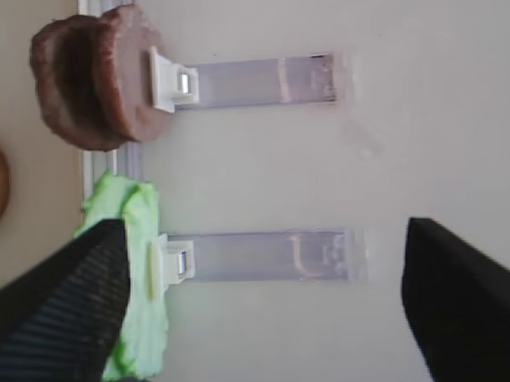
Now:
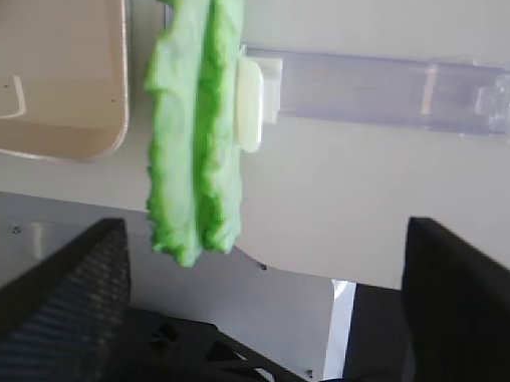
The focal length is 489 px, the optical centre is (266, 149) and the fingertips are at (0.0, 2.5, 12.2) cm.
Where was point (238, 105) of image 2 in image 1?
[148, 271]
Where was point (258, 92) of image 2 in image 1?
[161, 261]
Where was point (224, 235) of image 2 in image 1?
[134, 369]
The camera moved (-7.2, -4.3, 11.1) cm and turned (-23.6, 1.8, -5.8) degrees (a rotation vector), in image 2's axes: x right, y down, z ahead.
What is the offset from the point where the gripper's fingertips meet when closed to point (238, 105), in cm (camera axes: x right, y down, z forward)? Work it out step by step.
Same point in image 1: (148, 271)
Lens distortion: small
Corrected for the turn = (148, 271) rotated by (23.6, -1.8, 5.8) degrees = (131, 53)
Disparity in x = 131 - 238 = -107 px
Pixels from centre = 131 - 266 = -135 px
Depth = (focal length * move right - pixels from centre * move ahead) / disparity = (489 * (-7.2) - (-135) * 11.1) / (-107) = (-3520.8 - (-1498.5)) / (-107) = -2022.3 / (-107) = 18.9 cm
Right of the camera = (x - centre x) * depth / focal length = (238 - 266) * 18.9 / 489 = -1.1 cm
Down from the camera = (y - centre y) * depth / focal length = (105 - 149) * 18.9 / 489 = -1.7 cm
Offset = (right, down, depth) - fingertips = (-1.1, -1.7, 18.9) - (0.0, 2.5, 12.2) = (-1.1, -4.2, 6.7) cm
Is that point where the fingertips would close? no
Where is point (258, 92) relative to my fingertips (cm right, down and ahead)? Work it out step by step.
Same point in image 1: (161, 261)
Lens distortion: small
Corrected for the turn = (161, 261) rotated by (23.6, -1.8, 5.8) degrees = (145, 45)
Disparity in x = 145 - 258 = -113 px
Pixels from centre = 145 - 266 = -121 px
Depth = (focal length * move right - pixels from centre * move ahead) / disparity = (489 * (-7.2) - (-121) * 11.1) / (-113) = (-3520.8 - (-1343.1)) / (-113) = -2177.7 / (-113) = 19.3 cm
Right of the camera = (x - centre x) * depth / focal length = (258 - 266) * 19.3 / 489 = -0.3 cm
Down from the camera = (y - centre y) * depth / focal length = (92 - 149) * 19.3 / 489 = -2.2 cm
Offset = (right, down, depth) - fingertips = (-0.3, -2.2, 19.3) - (0.0, 2.5, 12.2) = (-0.3, -4.7, 7.1) cm
Is that point where the fingertips would close? no
